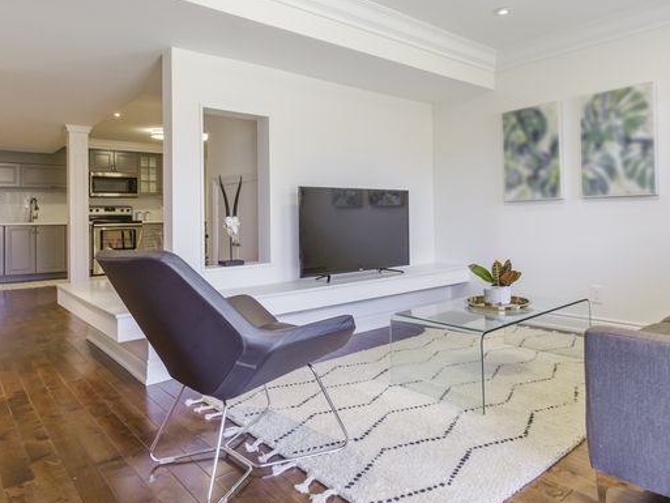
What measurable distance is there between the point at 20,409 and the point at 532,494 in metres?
2.58

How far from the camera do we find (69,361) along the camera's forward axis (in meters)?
3.69

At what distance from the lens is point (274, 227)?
399 cm

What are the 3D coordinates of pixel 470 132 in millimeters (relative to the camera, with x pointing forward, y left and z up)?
(4677, -1384, 1205)

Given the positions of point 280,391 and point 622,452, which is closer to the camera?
point 622,452

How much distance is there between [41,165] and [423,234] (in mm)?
7285

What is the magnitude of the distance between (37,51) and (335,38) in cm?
212

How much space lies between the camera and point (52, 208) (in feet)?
30.1

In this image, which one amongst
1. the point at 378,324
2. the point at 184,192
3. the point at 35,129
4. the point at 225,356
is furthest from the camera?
the point at 35,129

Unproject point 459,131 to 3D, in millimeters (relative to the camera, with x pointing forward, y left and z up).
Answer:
(4789, -1293, 1245)

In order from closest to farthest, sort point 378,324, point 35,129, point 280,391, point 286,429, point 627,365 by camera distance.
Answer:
point 627,365, point 286,429, point 280,391, point 378,324, point 35,129

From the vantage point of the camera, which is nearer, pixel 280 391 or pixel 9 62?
pixel 280 391

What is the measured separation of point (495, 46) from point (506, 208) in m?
1.49

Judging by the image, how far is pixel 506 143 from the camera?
4315 mm

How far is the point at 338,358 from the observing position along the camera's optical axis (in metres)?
3.43

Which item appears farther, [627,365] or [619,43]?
[619,43]

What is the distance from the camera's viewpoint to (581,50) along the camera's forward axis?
12.2ft

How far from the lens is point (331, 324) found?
6.51ft

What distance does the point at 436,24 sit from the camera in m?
3.66

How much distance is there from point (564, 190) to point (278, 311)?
2577mm

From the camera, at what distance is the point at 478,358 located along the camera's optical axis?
3.19m

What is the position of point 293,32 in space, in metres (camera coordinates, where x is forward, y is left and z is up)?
(3.09, 0.27, 1.44)

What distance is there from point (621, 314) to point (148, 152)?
26.4ft
